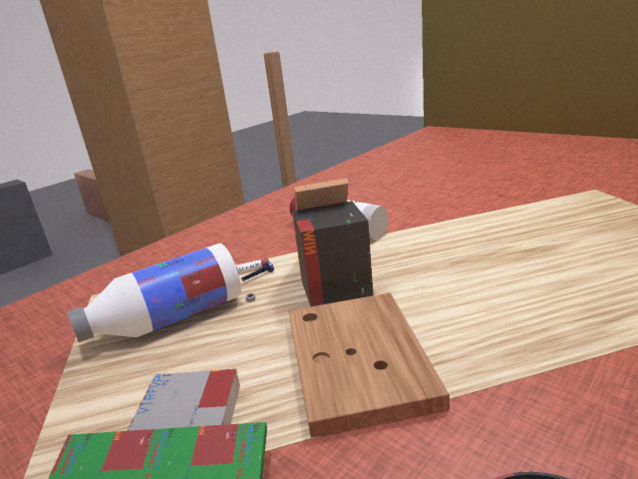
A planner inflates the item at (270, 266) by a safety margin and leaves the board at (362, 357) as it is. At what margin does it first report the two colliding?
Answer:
~3.9 in
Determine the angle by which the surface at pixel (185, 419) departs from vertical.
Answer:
~90 deg
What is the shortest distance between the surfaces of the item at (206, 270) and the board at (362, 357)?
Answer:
~2.5 in
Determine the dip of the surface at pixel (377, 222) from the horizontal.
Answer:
~90 deg
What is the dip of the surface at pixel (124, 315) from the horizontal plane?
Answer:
~78 deg
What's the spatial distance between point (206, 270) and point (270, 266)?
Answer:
~3.8 in
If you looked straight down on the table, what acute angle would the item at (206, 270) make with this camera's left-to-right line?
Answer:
~33 deg
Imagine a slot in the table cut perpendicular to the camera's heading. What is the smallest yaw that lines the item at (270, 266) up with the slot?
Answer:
~40 deg
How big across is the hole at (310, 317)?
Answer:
~0.5 in
